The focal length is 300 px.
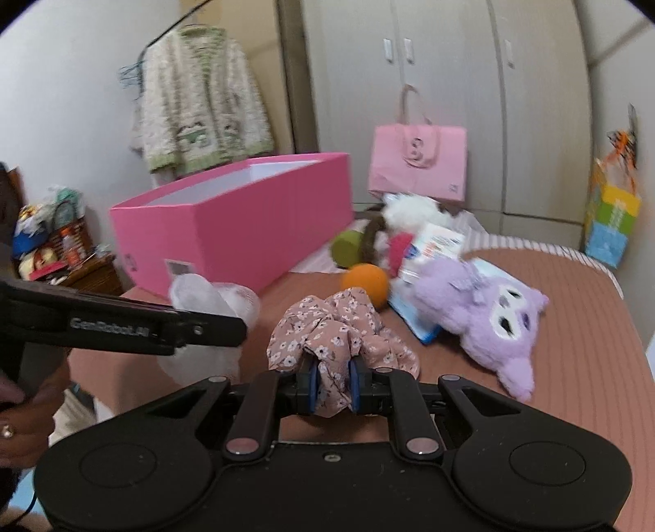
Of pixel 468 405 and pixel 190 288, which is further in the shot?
pixel 190 288

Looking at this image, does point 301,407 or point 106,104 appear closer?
point 301,407

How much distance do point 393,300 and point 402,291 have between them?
0.036 ft

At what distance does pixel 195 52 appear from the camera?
838 mm

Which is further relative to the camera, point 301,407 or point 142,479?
point 301,407

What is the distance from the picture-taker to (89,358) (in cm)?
22.2

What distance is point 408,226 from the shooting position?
0.317 m

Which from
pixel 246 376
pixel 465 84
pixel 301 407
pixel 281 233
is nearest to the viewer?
pixel 301 407

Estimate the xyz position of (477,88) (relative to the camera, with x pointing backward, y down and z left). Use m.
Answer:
(-0.770, -0.670, -0.485)

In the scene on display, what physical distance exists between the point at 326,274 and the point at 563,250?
33.4cm

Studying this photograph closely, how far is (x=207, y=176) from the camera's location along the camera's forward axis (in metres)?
0.431

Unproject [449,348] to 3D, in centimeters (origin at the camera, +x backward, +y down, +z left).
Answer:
(-21.0, 4.3, -8.6)

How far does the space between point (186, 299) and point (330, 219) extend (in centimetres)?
26.7

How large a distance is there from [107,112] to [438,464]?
5.868ft

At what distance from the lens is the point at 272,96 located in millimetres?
1149

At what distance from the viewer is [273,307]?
28.1 cm

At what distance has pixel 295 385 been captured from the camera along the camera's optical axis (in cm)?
9.8

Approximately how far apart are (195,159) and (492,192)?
1.083m

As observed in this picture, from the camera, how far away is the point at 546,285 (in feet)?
0.885

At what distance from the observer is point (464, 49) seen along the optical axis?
70.9cm

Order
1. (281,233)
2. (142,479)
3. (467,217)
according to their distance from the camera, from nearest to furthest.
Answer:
(142,479) → (281,233) → (467,217)

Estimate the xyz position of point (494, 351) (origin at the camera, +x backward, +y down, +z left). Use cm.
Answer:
(-17.1, 3.9, -10.3)

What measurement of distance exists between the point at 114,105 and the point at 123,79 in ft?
0.613
